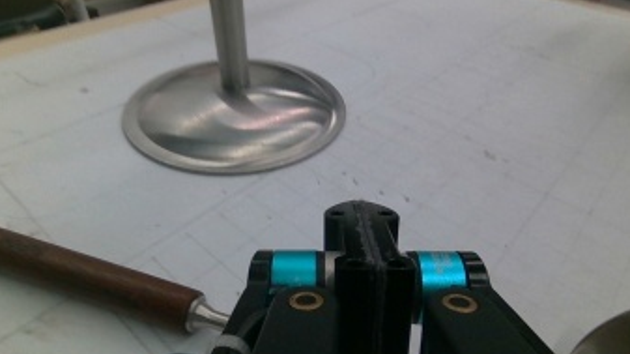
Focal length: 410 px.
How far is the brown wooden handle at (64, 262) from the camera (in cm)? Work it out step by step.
Real size ~ 1.5 cm
Endpoints: (57, 285), (68, 250)
Apparent size = sqrt((68 - 57)**2 + (285 - 250)**2) = 37 px
Depth = focal length * real size / apparent size = 410 * 1.5 / 37 = 16.6 cm
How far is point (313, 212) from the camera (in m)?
0.211
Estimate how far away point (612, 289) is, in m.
0.185
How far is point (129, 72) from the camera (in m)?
0.312
